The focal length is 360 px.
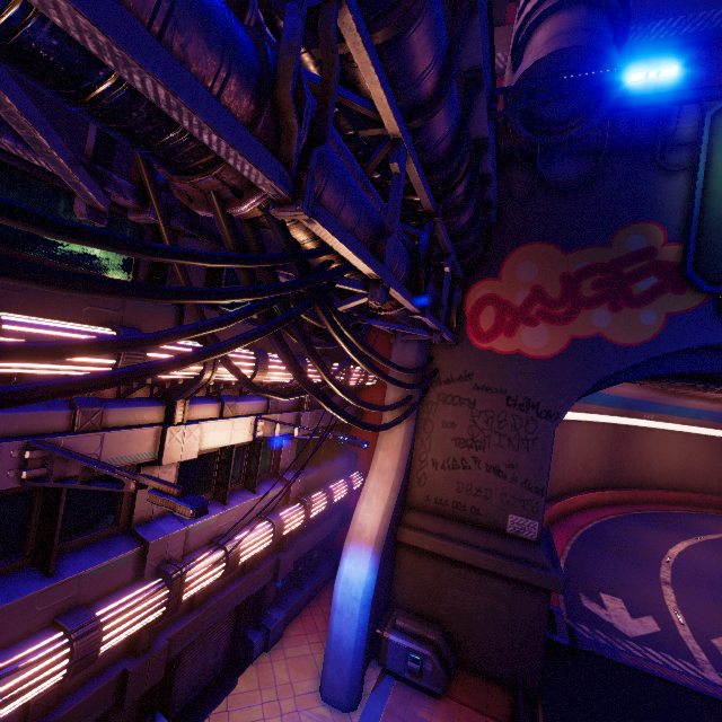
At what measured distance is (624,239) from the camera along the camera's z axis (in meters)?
11.6

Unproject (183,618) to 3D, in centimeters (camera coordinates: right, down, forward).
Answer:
(-415, 602, 843)

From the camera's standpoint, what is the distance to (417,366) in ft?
40.0

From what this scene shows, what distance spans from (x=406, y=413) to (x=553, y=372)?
5.26 metres

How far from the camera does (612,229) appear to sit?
1172cm

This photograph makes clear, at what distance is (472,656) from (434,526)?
4118mm

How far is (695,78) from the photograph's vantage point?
12852 millimetres

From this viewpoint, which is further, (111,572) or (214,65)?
(111,572)

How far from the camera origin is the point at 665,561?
2347cm

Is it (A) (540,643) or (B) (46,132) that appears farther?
(A) (540,643)

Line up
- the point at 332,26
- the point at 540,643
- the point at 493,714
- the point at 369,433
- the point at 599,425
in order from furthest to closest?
the point at 599,425 → the point at 369,433 → the point at 540,643 → the point at 493,714 → the point at 332,26

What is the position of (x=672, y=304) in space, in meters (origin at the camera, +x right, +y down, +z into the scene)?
(9.48, -1.73, 10.97)

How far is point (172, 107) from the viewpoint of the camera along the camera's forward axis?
84.1 inches

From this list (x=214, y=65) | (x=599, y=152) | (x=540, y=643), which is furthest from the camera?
(x=599, y=152)

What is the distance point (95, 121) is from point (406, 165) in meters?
4.71

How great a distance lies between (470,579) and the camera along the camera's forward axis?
1214 cm

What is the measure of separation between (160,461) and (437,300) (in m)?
7.87

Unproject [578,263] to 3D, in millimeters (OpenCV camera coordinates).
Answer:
(7228, -3248, 12016)

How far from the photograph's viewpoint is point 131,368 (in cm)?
262

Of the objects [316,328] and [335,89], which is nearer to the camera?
[335,89]

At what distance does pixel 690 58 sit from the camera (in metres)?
12.9

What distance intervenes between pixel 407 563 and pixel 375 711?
4041 millimetres

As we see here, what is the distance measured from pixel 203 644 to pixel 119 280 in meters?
11.4
